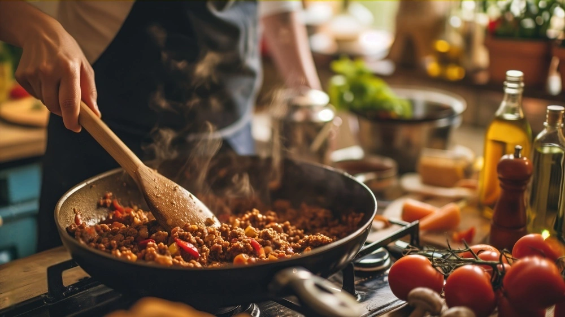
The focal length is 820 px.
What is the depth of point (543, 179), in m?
1.197
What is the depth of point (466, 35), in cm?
188.3
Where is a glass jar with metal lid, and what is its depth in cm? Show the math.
Location: (306, 125)
Endpoints: (300, 90), (312, 161)
Size in pixels = √((312 − 300)² + (161 − 90)²) = 72 px
Real size ≈ 13.4 cm
Distance from the camera = focal length × real size ÷ size in pixels = 820 × 13.4 ÷ 72 = 152.6 cm
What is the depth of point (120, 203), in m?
1.217
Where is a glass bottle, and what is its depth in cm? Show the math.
Location: (503, 140)
Endpoints: (483, 216), (521, 72)
Size in pixels = √((521 − 483)² + (216 − 72)²) = 149 px
Real size ≈ 23.5 cm
Distance from the camera = focal length × real size ÷ size in pixels = 820 × 23.5 ÷ 149 = 129.3 cm
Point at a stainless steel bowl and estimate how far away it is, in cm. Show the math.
Location: (412, 130)
Endpoints: (361, 147), (465, 104)
Size in pixels = √((465 − 361)² + (147 − 104)²) = 113 px
Real size ≈ 22.5 cm
Distance from the camera = focal length × real size ÷ size in pixels = 820 × 22.5 ÷ 113 = 163.3 cm
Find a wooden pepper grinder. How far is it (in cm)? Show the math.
Location: (510, 200)
Endpoints: (503, 248), (518, 145)
Size in pixels = √((518 − 503)² + (248 − 145)²) = 104 px
Real size ≈ 15.0 cm
Distance from the camera = focal length × real size ÷ size in pixels = 820 × 15.0 ÷ 104 = 118.3 cm
